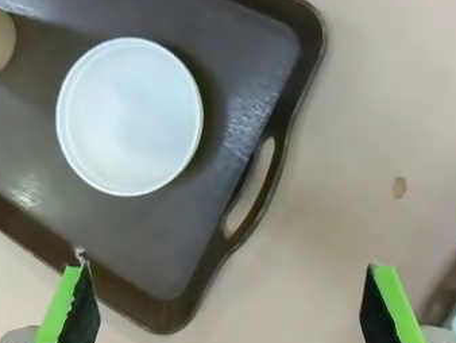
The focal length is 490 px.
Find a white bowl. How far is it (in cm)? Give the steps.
Pixel: (128, 108)
Endpoints: (74, 170), (181, 63)
Size in pixels = √((181 - 74)² + (170 - 63)²) = 151 px
Actual size ≈ 11.3 cm
Depth = focal length · actual size / size in pixels = 490 · 11.3 / 151 = 36.7 cm
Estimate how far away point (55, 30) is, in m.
0.422
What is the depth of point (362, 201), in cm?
36.1
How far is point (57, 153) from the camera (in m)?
0.425
